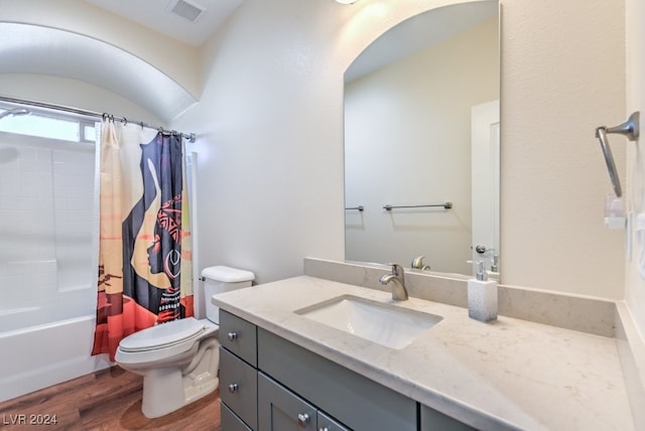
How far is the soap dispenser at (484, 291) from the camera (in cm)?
87.2
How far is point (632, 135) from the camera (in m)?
0.61
